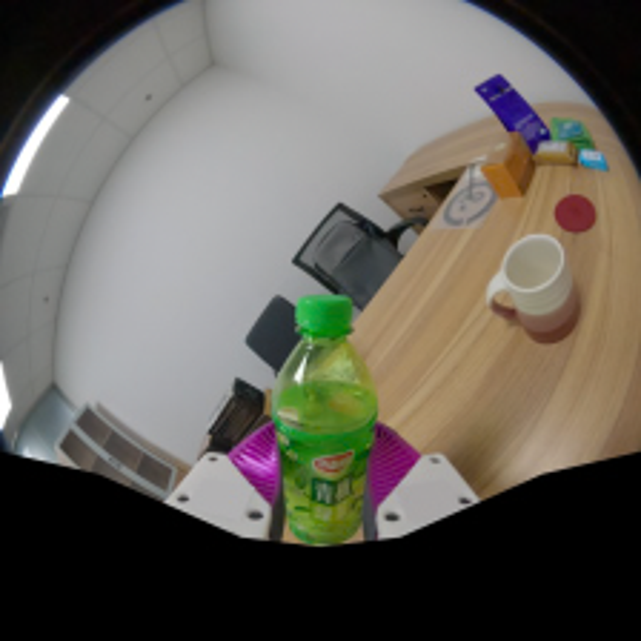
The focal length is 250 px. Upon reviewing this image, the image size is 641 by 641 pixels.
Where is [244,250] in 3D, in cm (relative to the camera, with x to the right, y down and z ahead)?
(-49.9, -44.2, 151.6)

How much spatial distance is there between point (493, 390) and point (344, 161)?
1683 mm

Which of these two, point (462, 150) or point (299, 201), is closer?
point (462, 150)

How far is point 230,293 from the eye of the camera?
1573 mm

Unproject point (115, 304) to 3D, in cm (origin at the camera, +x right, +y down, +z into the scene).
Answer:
(-159.6, -11.1, 142.7)

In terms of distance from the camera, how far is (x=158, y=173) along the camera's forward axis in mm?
1243

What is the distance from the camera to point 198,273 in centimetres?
150.1

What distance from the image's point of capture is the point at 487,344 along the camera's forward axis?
0.25 m

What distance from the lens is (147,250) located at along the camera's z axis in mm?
1386

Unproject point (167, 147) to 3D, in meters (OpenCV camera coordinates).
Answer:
(-1.122, -1.245, 1.193)

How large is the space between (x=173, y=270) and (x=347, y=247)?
1185 mm

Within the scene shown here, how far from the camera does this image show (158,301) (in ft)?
4.91

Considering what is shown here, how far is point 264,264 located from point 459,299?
1394 mm

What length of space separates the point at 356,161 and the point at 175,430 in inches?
102.07

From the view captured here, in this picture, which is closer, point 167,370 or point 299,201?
point 299,201

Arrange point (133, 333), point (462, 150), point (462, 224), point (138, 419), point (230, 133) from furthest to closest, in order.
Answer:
point (138, 419) → point (133, 333) → point (230, 133) → point (462, 150) → point (462, 224)

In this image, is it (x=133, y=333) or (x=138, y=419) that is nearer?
(x=133, y=333)

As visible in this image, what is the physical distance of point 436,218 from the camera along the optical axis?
53.5cm

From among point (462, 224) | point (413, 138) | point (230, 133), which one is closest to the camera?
point (462, 224)

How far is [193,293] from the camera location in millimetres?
1528

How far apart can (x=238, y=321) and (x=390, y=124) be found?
5.655 ft

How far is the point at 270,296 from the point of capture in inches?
63.89

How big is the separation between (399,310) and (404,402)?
7.90 inches
